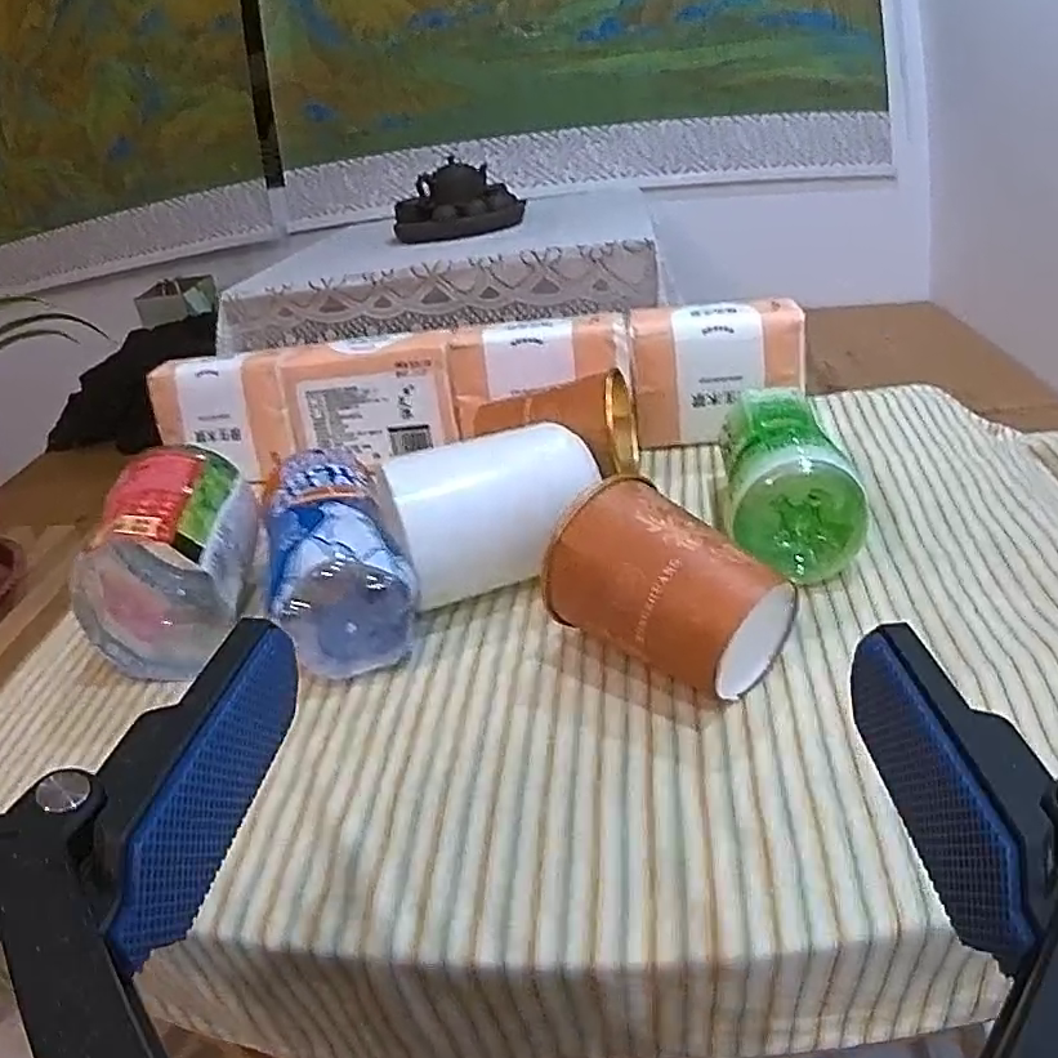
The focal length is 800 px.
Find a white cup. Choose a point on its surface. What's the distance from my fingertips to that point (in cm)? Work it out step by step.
Where the fingertips would meet: at (578, 630), depth ≈ 12.9 cm
White cup: at (490, 510), depth ≈ 35.3 cm
Ahead = object depth − fingertip depth = 35.3 − 12.9 = 22.4 cm
Right of the fingertips ≈ -3.7 cm
Down from the fingertips ≈ 0.8 cm
Distance = √(ahead² + right² + down²) = √(22.4² + (-3.7)² + 0.8²) = 22.7 cm
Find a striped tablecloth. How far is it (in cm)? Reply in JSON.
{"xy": [567, 807], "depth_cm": 25.2}
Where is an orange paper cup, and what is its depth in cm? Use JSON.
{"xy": [664, 584], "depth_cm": 28.8}
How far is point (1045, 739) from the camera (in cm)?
23.6
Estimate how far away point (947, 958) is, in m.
0.19
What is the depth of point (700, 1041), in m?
0.20
